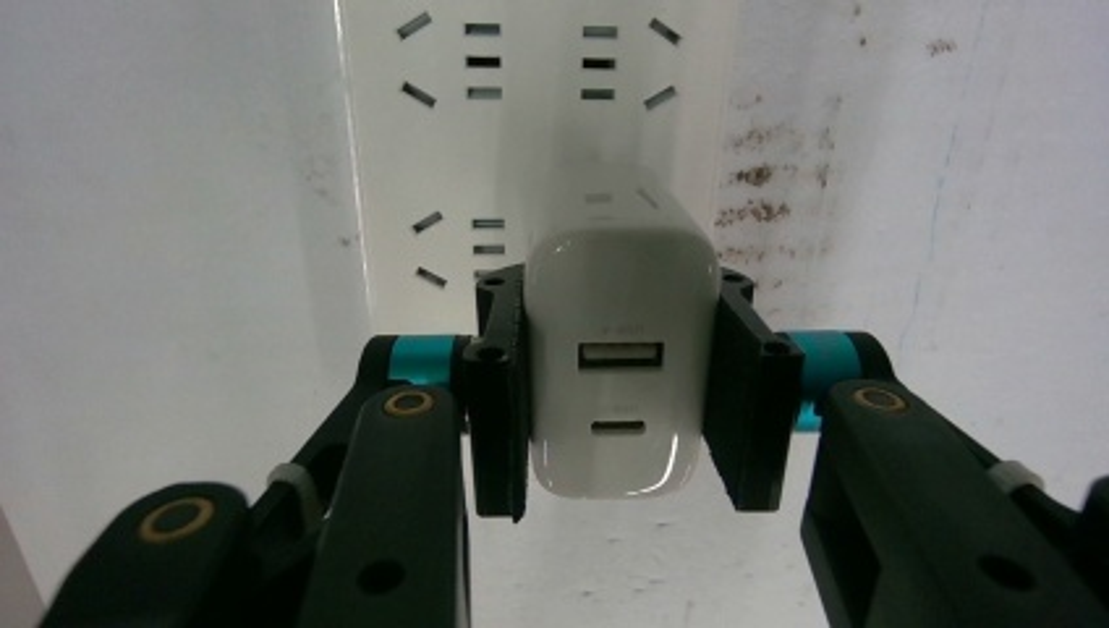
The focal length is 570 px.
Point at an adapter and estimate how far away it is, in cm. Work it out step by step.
Pixel: (621, 270)
Opposite edges: (529, 331), (710, 331)
Apparent span = 710 - 529 = 181 px
True span ≈ 3.0 cm
Distance = focal length × true span / apparent span = 570 × 3.0 / 181 = 9.4 cm
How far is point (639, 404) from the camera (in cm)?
9.8
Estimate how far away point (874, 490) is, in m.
0.061
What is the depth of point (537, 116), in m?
0.128
